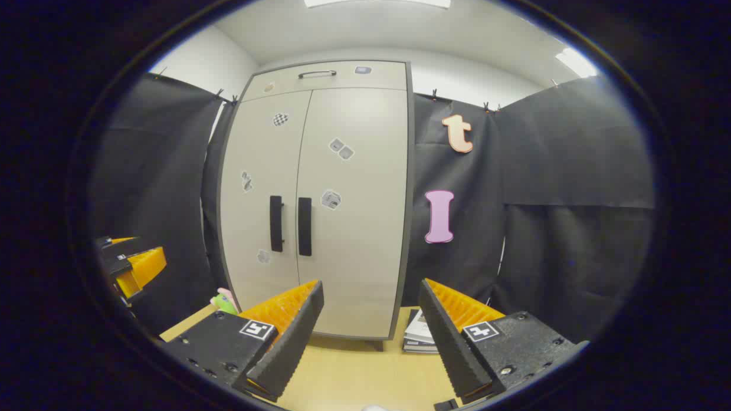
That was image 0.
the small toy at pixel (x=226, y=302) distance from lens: 501 mm
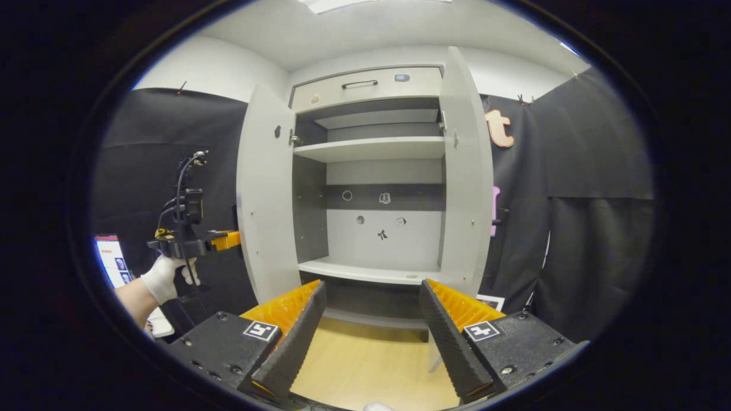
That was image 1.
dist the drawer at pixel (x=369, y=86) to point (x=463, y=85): 366 mm
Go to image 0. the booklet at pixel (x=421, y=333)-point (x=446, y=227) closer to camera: the booklet at pixel (x=421, y=333)
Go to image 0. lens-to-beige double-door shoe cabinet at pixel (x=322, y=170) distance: 402 mm
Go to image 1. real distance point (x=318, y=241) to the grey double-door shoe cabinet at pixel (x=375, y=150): 481 mm
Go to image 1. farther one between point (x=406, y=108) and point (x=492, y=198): point (x=406, y=108)
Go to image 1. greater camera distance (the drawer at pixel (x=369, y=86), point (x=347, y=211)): point (x=347, y=211)
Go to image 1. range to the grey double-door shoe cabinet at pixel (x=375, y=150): 587 mm
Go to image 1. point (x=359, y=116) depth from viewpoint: 637 mm
